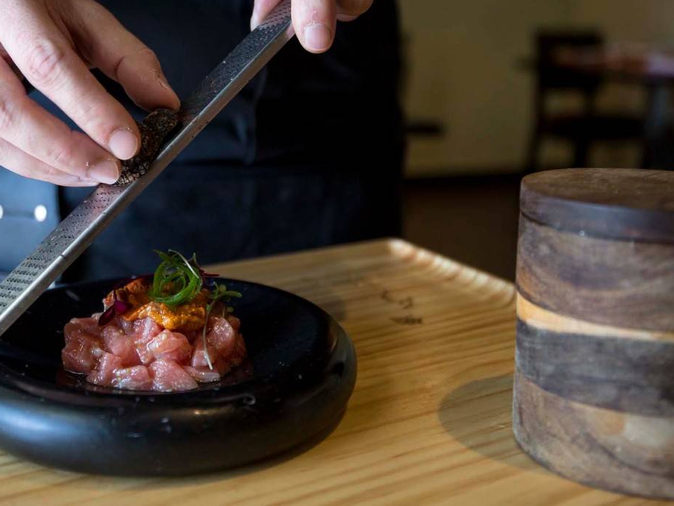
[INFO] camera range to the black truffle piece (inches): 25.3
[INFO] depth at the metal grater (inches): 24.8
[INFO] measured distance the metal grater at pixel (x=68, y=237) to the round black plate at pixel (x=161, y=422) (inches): 4.4
